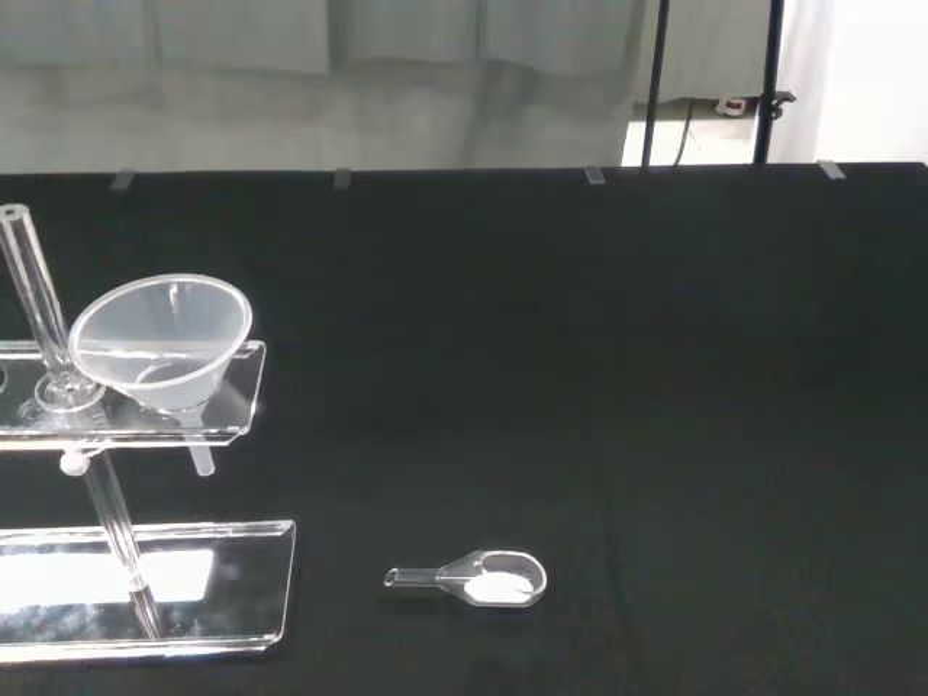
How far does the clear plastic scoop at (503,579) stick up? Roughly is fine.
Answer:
It stands 2 centimeters high.
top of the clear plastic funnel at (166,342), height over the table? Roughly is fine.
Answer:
It reaches 21 centimeters.
